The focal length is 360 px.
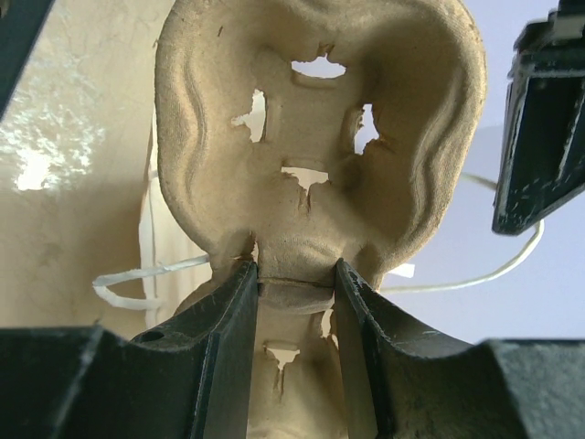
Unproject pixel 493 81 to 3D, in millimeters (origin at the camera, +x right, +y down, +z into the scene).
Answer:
(362, -269, 667)

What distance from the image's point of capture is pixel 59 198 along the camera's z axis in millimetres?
344

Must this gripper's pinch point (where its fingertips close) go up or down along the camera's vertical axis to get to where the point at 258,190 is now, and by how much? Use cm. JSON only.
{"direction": "up", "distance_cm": 3.2}

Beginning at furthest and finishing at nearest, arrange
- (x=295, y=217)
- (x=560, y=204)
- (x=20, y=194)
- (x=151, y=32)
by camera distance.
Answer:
1. (x=151, y=32)
2. (x=20, y=194)
3. (x=560, y=204)
4. (x=295, y=217)

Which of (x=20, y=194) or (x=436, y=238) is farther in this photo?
(x=436, y=238)

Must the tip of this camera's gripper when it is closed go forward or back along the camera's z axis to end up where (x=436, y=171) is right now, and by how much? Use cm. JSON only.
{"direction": "back", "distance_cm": 2.9}

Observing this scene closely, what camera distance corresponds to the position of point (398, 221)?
0.133 metres

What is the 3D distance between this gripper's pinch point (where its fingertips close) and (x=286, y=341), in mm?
37

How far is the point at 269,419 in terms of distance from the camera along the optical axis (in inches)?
6.43

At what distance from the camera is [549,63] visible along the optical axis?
143mm

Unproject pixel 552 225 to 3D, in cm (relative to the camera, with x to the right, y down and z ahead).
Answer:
(46.6, 0.0, 65.6)

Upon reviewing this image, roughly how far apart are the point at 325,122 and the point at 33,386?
0.135 m

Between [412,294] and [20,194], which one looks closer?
[20,194]

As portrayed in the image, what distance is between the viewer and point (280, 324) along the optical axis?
15.6 cm

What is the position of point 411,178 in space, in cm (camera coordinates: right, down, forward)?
(3.9, -1.6, 12.5)

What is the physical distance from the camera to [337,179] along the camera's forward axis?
6.15 inches

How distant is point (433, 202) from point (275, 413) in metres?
0.117

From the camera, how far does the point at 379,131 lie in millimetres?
139

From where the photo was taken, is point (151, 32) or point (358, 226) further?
point (151, 32)

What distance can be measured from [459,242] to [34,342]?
0.794 meters

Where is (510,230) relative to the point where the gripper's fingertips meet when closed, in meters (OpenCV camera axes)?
(0.109, -0.015, 0.033)

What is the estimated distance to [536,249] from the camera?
659 millimetres

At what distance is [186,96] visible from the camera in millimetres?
113

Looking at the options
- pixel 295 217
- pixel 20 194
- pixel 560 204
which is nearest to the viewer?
pixel 295 217

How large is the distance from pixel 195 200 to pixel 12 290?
0.281 m
